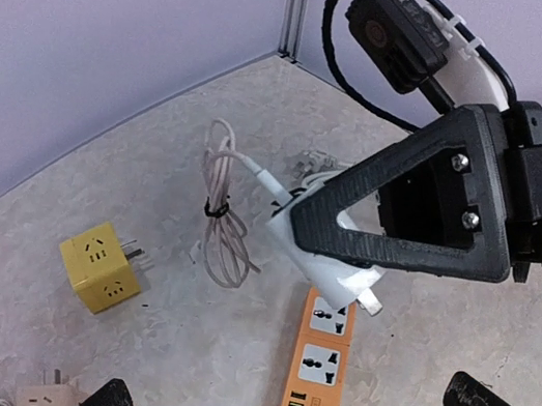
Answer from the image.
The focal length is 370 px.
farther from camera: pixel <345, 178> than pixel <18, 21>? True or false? False.
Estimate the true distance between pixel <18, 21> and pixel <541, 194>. ~494 millimeters.
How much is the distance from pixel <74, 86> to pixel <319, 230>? ~461 millimeters.
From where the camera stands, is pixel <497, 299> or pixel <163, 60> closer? Pixel <497, 299>.
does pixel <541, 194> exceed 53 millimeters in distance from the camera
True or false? True.
